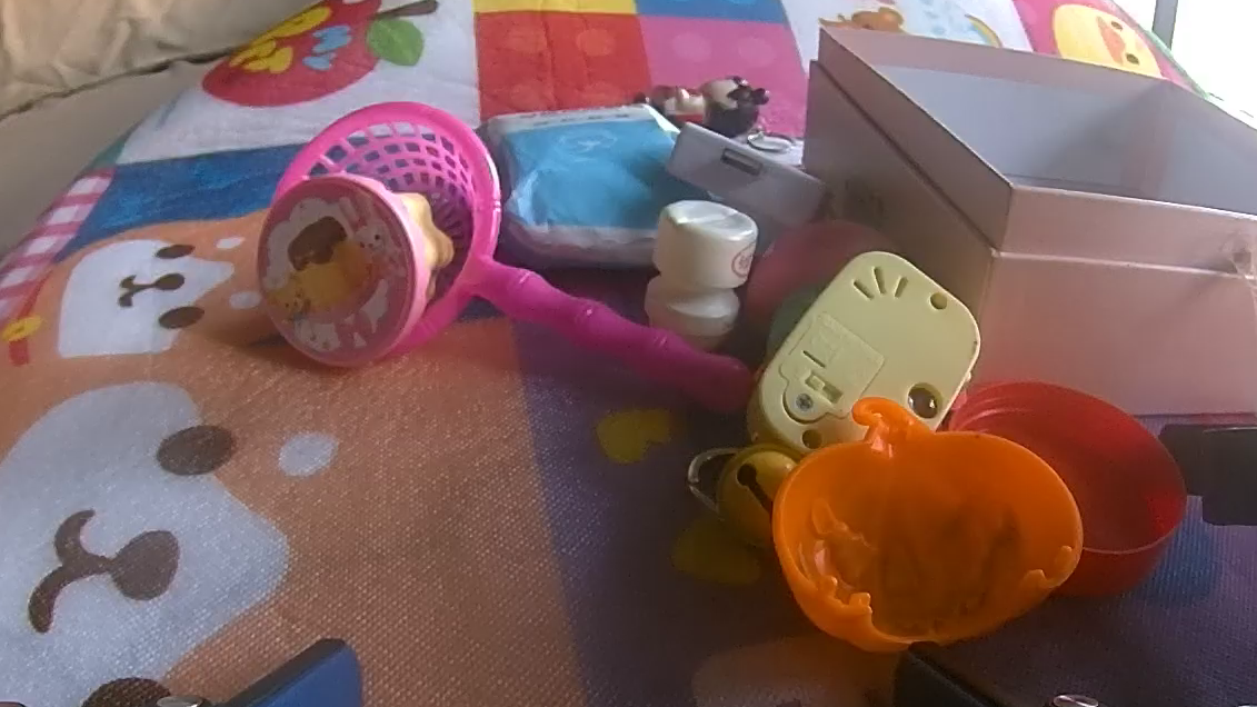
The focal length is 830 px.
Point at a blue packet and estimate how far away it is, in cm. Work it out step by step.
Pixel: (590, 187)
Edge pixels: (503, 197), (687, 182)
Apparent span = sqrt((687 - 503)^2 + (197 - 182)^2) = 185 px
Actual span ≈ 5.8 cm
Depth = focal length * actual span / apparent span = 830 * 5.8 / 185 = 26.0 cm
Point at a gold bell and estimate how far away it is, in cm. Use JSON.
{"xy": [751, 481], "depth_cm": 17.1}
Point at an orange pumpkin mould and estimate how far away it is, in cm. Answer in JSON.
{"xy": [924, 543], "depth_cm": 15.1}
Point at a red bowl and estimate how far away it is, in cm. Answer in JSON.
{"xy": [1101, 487], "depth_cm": 18.9}
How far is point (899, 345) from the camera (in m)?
0.177
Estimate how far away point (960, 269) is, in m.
0.199
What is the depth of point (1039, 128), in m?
0.345
